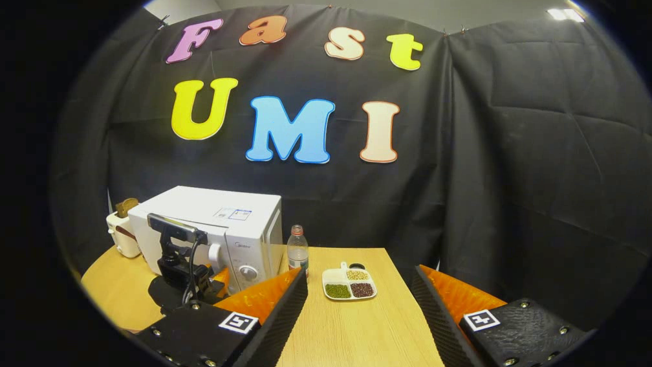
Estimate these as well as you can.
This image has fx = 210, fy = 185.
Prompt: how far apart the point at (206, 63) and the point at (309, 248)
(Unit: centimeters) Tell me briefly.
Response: Roughly 104.3 cm in a straight line.

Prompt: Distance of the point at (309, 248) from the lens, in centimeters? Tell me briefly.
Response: The depth is 75.7 cm.

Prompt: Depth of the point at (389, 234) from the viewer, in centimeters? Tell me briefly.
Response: It's roughly 86.8 cm from the lens.

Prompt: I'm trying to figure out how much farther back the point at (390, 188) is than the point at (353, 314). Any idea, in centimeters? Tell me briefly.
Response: About 41.5 cm.

